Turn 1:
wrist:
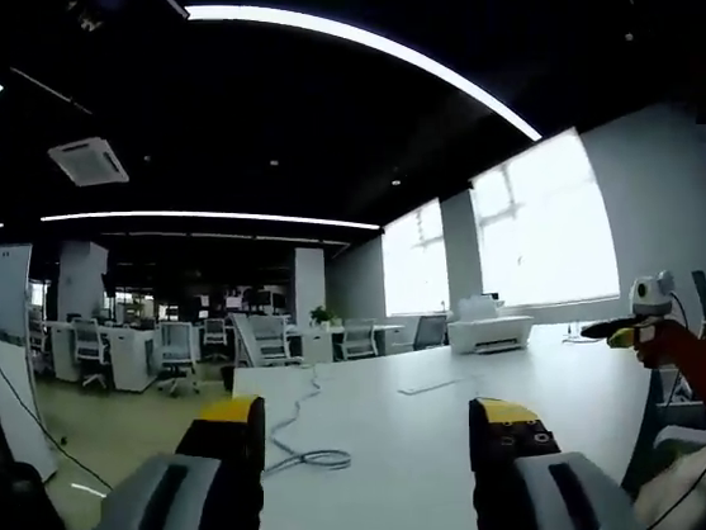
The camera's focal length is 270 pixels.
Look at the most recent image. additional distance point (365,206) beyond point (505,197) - 150 cm.
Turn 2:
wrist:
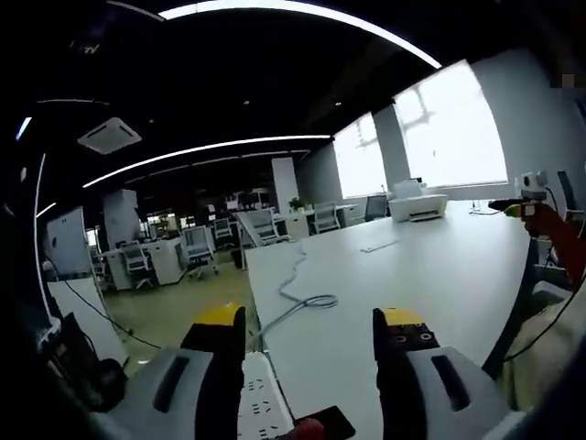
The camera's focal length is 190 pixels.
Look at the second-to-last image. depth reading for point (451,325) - 126 cm.
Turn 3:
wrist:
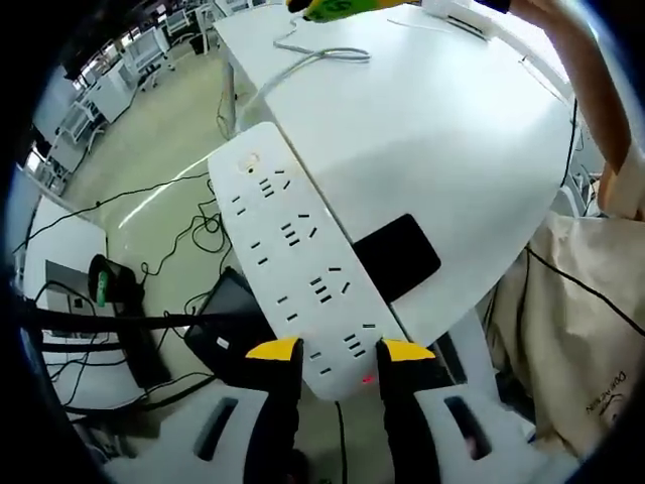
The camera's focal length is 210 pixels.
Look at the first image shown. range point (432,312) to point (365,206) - 203 cm.
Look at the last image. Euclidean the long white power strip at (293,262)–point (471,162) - 20 cm.
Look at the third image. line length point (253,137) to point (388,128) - 13 cm.
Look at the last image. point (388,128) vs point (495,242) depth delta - 3 cm.
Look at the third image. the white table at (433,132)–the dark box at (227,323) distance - 89 cm.
